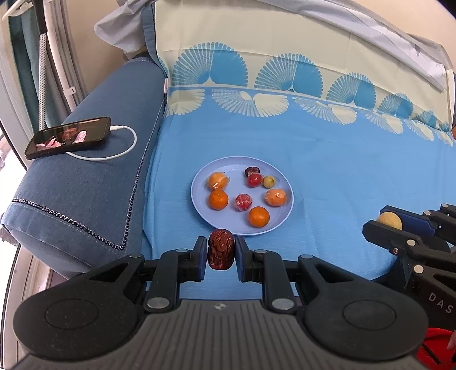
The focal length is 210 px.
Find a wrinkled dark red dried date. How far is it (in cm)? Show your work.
Position in the image: (221, 250)
Edges: (219, 270), (223, 229)
Apparent size = √((223 - 219)² + (270 - 229)²) = 41 px
True size ≈ 2.7 cm
Distance from the camera = focal length · true size / apparent size = 210 · 2.7 / 41 = 13.8 cm
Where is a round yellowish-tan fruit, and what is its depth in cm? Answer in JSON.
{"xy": [389, 220], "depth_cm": 12.9}
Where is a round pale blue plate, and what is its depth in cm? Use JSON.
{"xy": [237, 222], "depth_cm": 37.6}
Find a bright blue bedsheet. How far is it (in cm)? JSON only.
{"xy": [328, 159], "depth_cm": 50.6}
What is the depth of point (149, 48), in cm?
57.0
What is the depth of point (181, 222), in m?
0.370
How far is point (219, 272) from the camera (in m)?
0.317
